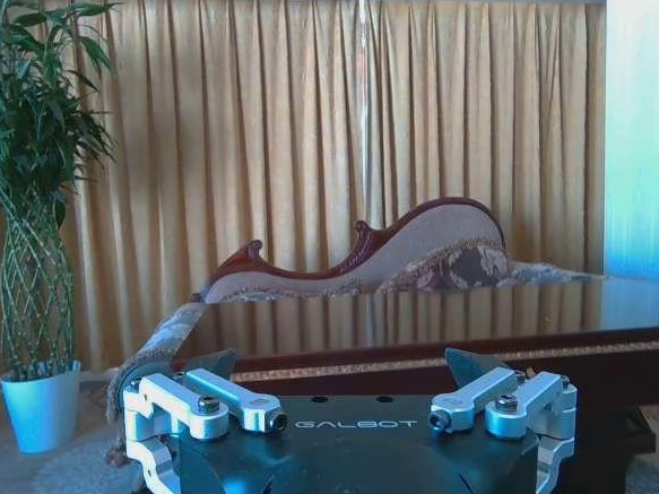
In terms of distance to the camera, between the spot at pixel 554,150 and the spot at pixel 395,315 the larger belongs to the spot at pixel 554,150.
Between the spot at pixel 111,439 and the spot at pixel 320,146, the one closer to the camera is the spot at pixel 111,439.
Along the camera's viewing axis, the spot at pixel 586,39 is 3.1 m out.
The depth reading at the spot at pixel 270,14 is 2.7 m.
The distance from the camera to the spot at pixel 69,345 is 2.1 m.
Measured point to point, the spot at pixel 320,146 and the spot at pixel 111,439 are 2.0 m apart.
